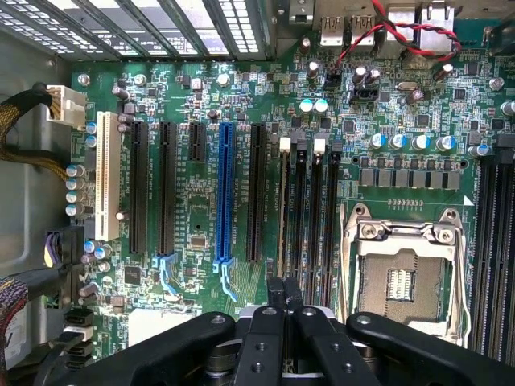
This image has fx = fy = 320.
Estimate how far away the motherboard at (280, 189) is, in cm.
20.9
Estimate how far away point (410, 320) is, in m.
0.20
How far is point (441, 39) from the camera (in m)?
0.17
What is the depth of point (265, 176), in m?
0.21
